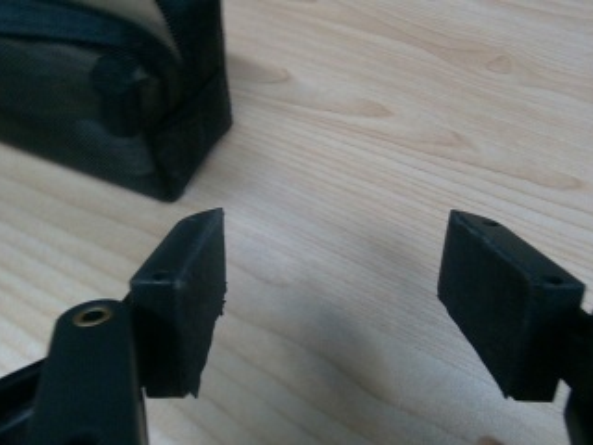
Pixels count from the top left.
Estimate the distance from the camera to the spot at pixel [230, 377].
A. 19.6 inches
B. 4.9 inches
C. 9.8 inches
B.
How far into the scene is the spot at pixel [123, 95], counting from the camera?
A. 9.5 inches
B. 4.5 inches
B.
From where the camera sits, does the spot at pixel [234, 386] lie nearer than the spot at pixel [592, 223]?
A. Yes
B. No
A.
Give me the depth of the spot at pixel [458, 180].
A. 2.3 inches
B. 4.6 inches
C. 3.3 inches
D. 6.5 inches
D.
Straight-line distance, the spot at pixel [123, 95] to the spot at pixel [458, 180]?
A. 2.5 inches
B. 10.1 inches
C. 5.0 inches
C.
